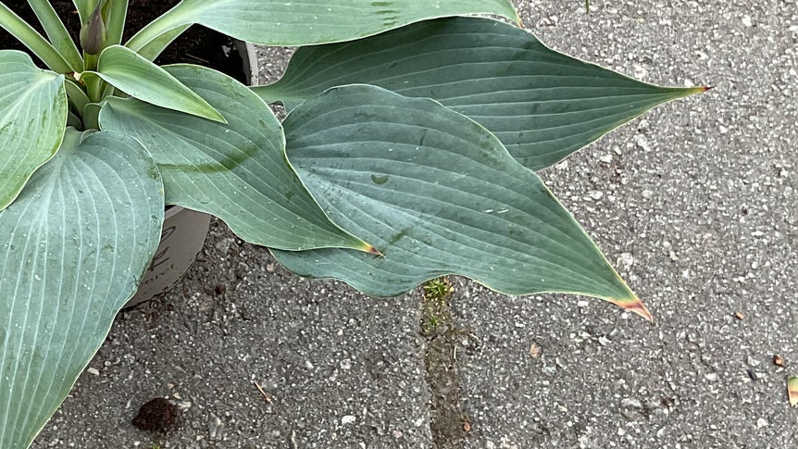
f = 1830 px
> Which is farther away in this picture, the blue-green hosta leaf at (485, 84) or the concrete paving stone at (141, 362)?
The concrete paving stone.
